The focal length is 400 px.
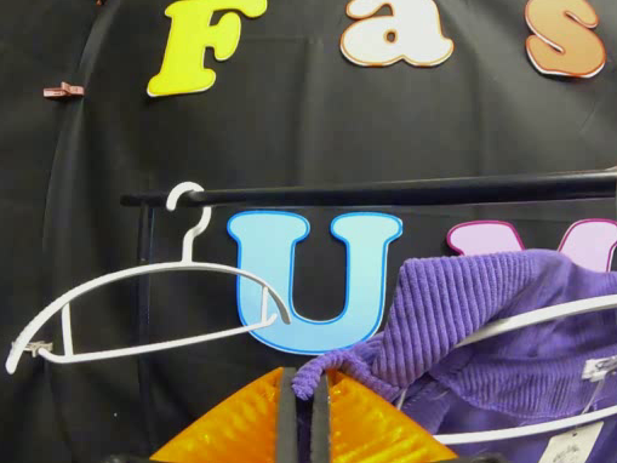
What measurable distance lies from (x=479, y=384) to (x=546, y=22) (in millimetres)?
856

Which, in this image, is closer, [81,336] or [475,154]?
[475,154]

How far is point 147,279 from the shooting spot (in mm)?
445

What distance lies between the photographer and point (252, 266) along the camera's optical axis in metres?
0.717

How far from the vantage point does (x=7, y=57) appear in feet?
2.015

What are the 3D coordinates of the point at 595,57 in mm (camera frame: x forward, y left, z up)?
(584, -627, 399)

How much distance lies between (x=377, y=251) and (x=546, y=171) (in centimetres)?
36.4

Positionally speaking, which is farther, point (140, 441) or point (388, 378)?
point (140, 441)

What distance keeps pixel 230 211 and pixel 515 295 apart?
2.070ft

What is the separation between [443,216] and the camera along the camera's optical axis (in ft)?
2.151

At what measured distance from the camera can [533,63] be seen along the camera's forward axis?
2.043ft

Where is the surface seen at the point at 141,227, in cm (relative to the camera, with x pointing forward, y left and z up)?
(44.4, 20.4, 0.2)

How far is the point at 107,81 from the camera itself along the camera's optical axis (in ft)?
2.660

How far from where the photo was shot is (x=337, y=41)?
71.3 cm

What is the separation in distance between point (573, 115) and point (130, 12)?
1128 millimetres

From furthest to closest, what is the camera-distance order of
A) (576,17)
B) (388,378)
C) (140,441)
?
(140,441) → (576,17) → (388,378)

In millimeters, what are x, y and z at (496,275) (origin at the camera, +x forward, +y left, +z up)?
(153, -81, -24)

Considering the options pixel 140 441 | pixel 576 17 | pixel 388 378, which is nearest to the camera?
pixel 388 378

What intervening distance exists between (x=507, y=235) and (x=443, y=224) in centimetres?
12.1

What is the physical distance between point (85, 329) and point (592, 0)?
59.85 inches

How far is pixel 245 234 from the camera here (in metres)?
0.722

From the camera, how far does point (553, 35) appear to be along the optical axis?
60.7 centimetres

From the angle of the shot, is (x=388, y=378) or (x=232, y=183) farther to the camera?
(x=232, y=183)
